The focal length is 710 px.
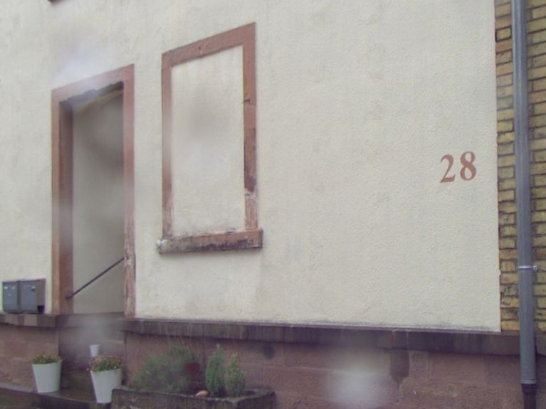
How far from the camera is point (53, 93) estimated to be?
354 inches

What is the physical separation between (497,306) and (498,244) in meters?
0.43

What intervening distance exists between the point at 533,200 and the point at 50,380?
596cm

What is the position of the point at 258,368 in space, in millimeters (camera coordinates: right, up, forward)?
(-135, -1454, 6424)

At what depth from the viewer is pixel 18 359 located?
9.21 meters

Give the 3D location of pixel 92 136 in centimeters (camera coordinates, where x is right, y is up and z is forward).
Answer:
(-235, 85, 932)

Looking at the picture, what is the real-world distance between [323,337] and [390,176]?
140cm

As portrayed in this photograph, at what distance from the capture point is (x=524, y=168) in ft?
15.9

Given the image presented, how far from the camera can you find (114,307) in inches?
362

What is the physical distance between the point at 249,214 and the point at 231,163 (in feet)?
1.85

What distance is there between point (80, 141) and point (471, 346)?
5921 mm

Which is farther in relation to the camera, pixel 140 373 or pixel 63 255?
pixel 63 255

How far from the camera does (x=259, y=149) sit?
6.65 meters

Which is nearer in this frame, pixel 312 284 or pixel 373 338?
pixel 373 338

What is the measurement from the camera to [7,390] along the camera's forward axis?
9.19 metres

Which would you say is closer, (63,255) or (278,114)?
(278,114)

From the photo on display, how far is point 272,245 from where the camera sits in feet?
21.2

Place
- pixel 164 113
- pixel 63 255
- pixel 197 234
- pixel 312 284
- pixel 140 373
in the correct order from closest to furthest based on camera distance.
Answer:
pixel 312 284, pixel 140 373, pixel 197 234, pixel 164 113, pixel 63 255

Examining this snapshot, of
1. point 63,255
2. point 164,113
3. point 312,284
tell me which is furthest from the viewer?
point 63,255

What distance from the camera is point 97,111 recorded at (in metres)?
9.40

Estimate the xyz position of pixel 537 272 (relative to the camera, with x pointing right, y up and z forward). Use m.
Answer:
(1.78, -0.44, 4.76)

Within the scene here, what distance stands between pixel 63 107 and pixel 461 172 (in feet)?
18.0

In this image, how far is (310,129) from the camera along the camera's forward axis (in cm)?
627
